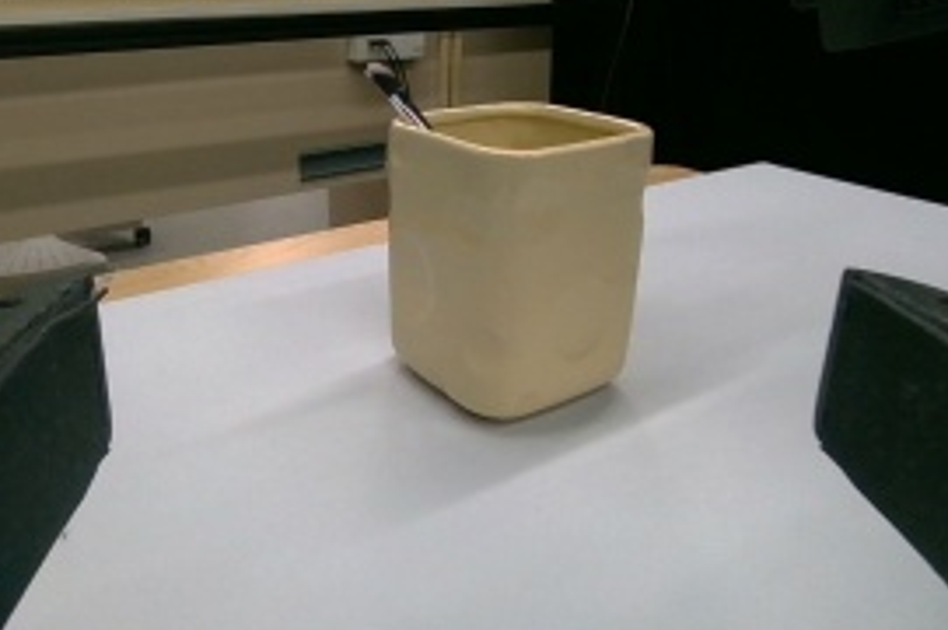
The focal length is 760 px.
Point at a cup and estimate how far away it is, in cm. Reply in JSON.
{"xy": [522, 257], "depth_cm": 26.6}
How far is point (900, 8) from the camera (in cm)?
20.5
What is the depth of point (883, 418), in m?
0.08
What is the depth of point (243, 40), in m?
1.10
